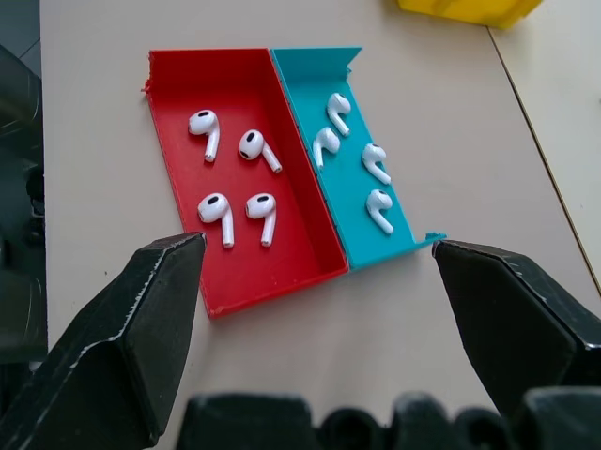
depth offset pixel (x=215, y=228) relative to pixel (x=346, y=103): -5 cm
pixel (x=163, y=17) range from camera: 25 cm
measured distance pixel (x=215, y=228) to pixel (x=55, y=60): 14 cm
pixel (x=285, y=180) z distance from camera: 24 cm
